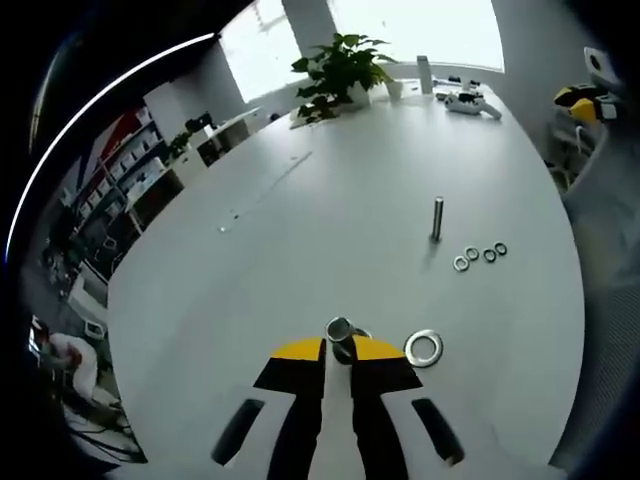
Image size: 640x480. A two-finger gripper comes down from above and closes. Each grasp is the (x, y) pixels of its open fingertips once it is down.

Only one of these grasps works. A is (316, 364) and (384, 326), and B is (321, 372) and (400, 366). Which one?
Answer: A

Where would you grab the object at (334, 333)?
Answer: [[327, 357], [367, 325]]

